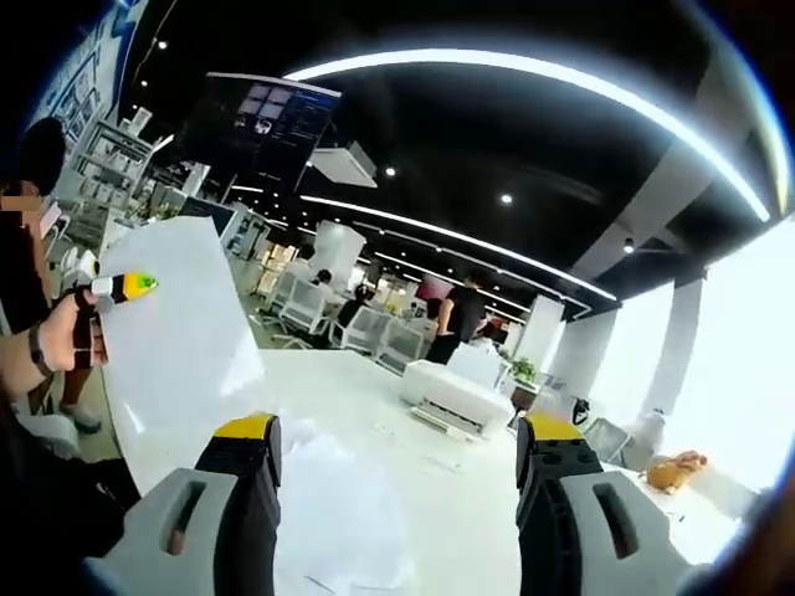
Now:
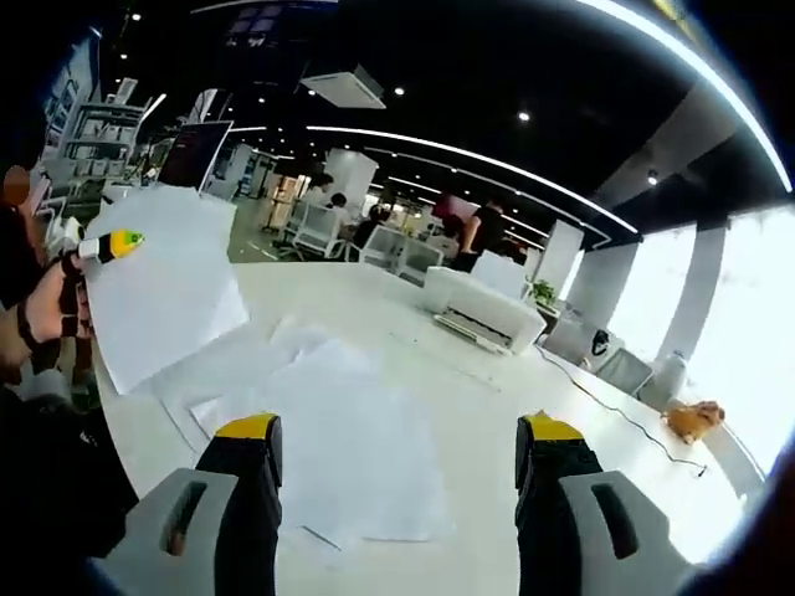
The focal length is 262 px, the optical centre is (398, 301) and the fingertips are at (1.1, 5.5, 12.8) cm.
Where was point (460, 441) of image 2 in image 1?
[428, 519]
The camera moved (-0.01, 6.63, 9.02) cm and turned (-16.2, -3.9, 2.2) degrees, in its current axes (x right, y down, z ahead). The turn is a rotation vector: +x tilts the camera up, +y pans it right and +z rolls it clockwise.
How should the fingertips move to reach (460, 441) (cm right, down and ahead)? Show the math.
Match in image 1: (428, 519)
Lens distortion: too large to triangulate
Depth ~ 32.4 cm
Right of the camera ~ 8.7 cm
Down from the camera ~ 19.7 cm
Offset = (right, down, depth) - fingertips = (8.7, 19.7, 32.4) - (1.1, 5.5, 12.8) = (7.6, 14.2, 19.6) cm
Would closing now pinch that exact spot? no
